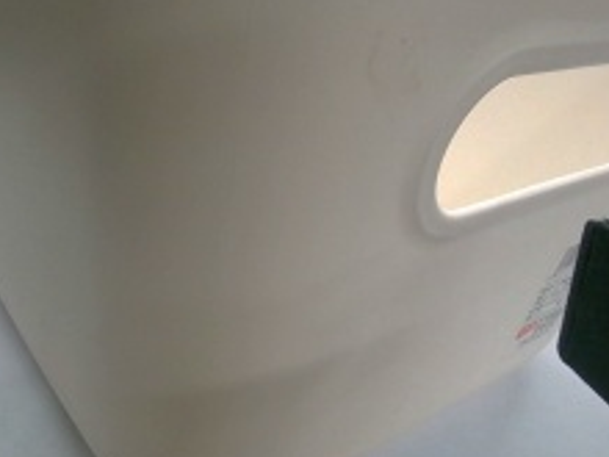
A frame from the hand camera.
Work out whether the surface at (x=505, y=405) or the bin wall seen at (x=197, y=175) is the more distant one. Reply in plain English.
The surface at (x=505, y=405), by depth.

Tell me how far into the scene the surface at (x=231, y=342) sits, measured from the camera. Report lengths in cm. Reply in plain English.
Approximately 11.6 cm.

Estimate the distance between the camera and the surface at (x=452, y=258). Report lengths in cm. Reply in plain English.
14.4 cm or so.

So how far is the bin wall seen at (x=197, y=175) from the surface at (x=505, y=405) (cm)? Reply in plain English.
16.5 cm

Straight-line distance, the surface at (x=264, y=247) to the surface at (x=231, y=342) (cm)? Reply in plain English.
approx 2.3 cm

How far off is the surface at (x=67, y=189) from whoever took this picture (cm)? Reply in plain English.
It's roughly 11.0 cm from the lens.

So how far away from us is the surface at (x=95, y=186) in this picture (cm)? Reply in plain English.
Its depth is about 10.2 cm.

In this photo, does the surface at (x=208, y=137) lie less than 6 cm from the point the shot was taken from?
no

